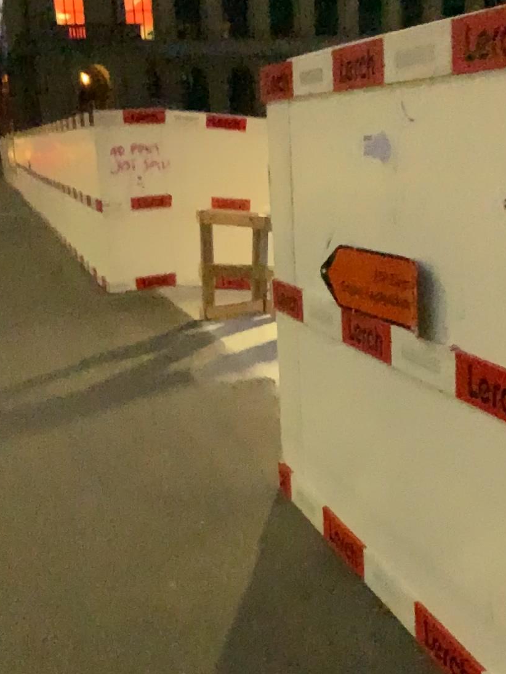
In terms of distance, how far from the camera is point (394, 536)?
11.9 ft

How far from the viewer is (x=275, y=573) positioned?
4133mm

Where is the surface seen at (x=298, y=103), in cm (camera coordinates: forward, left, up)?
(416, -19, 98)

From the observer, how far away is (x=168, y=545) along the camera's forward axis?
4488mm

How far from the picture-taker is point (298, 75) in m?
4.18

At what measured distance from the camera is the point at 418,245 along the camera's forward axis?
3.22m

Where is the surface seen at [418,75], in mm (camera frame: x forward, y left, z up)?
(3058, -514, 813)

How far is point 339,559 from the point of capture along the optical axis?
13.8ft

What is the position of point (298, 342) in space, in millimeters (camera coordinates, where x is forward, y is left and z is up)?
(4505, -208, -27)

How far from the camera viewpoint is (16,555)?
4.52 meters

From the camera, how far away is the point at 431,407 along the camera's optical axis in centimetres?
323

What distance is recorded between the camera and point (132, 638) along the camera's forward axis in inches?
145

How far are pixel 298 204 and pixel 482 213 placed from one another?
164 cm
